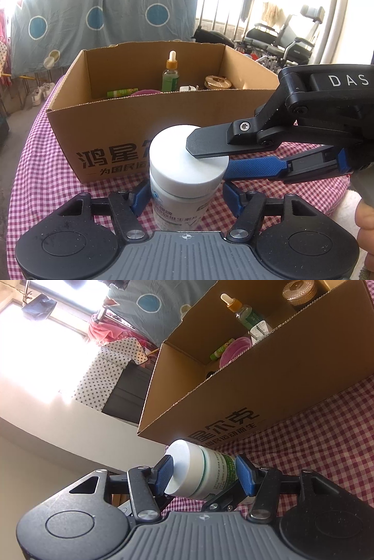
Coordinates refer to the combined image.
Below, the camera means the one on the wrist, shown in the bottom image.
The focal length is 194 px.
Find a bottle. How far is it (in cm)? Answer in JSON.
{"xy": [201, 472], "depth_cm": 12.4}
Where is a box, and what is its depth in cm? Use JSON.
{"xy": [296, 382], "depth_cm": 15.6}
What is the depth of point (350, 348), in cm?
11.4
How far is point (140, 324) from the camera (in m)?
1.550
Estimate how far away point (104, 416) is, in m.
0.965
